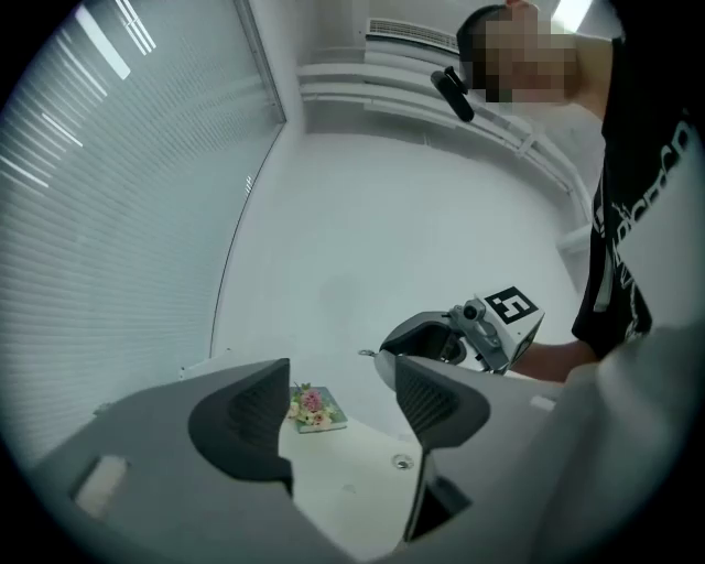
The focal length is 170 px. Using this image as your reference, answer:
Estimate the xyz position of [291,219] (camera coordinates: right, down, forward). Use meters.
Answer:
(-0.398, -0.405, 1.046)

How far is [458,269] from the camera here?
102.7 centimetres

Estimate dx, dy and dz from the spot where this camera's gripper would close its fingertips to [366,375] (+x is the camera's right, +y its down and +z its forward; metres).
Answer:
(0.082, 0.495, 0.765)

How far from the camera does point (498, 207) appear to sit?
117.2cm

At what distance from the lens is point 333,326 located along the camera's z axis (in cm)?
92.3

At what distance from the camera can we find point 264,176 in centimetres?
86.4

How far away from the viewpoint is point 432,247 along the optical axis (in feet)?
3.44

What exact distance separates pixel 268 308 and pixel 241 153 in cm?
86.1

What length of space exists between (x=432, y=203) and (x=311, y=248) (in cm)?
95.5

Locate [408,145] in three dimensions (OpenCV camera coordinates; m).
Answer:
(0.534, -1.246, 1.249)

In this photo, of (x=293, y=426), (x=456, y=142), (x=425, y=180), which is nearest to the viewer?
(x=293, y=426)

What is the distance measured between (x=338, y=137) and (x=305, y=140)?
0.993 feet

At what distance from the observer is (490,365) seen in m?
0.13

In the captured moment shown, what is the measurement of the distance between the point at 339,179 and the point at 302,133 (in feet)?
2.12

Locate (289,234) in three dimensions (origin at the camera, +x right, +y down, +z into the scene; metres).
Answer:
(-0.400, -0.299, 1.024)

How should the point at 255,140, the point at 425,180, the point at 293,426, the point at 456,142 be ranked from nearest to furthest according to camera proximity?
1. the point at 293,426
2. the point at 255,140
3. the point at 425,180
4. the point at 456,142

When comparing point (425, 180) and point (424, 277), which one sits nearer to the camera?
point (424, 277)

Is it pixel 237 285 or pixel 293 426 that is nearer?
pixel 293 426

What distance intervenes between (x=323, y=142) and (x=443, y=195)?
44.39 inches

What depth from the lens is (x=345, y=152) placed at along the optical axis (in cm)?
119.6

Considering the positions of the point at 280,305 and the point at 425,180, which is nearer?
the point at 280,305

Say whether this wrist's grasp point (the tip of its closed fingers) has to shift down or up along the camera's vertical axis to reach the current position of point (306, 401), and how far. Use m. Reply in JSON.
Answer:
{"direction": "down", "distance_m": 0.336}

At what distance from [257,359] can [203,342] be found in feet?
1.14

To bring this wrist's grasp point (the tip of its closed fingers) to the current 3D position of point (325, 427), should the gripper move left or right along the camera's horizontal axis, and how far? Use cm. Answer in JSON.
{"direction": "left", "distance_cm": 9.0}

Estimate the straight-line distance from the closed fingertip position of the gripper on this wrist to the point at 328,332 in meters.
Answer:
0.85

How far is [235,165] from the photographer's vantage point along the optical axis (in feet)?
1.99

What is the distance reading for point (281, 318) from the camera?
917 mm
